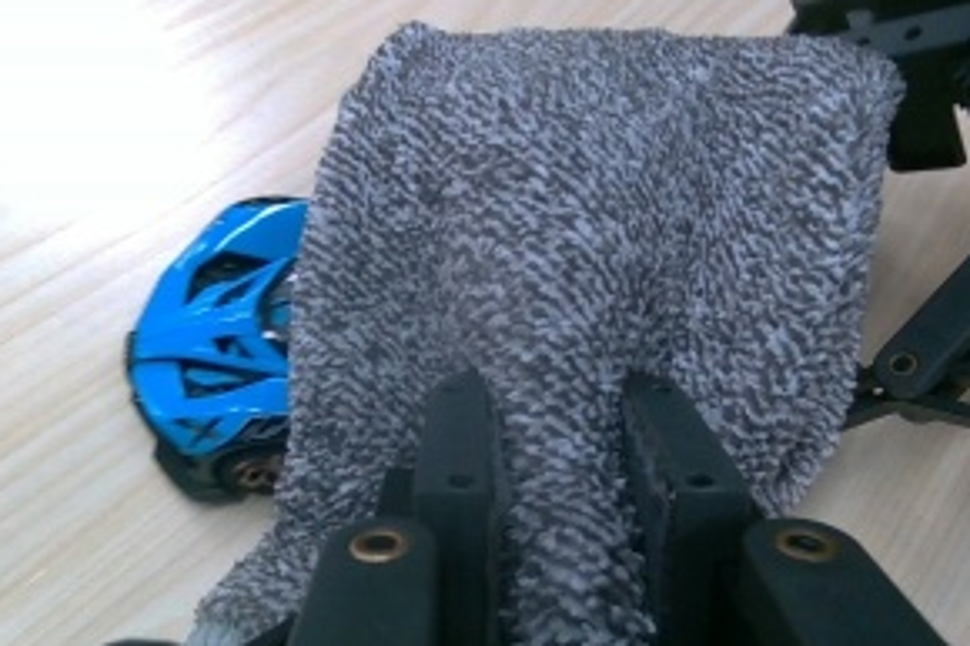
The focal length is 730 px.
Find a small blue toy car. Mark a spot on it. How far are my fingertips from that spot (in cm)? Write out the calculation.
Where the fingertips would meet: pixel (544, 433), depth ≈ 11.4 cm
Small blue toy car: pixel (215, 343), depth ≈ 15.5 cm
Ahead = object depth - fingertip depth = 15.5 - 11.4 = 4.1 cm
Right of the fingertips ≈ -6.7 cm
Down from the fingertips ≈ -1.7 cm
Total distance = sqrt(ahead^2 + right^2 + down^2) = sqrt(4.1^2 + (-6.7)^2 + (-1.7)^2) = 8.0 cm
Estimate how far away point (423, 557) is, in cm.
6.8
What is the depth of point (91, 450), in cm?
16.4
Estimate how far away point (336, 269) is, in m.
0.11
